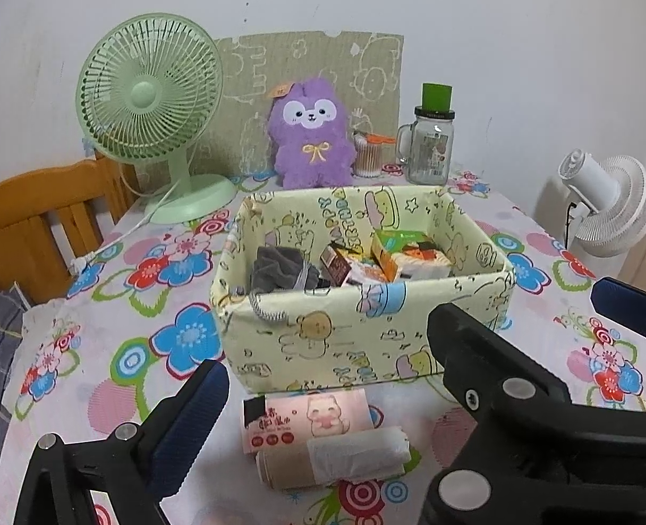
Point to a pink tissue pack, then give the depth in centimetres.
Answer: (308, 419), 21 cm
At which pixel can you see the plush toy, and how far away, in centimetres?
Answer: (311, 137), 50 cm
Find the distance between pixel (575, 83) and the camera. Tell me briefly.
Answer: Depth: 56 cm.
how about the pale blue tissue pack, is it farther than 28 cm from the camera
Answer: There isn't a pale blue tissue pack in this view.
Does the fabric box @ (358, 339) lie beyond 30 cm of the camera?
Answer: no
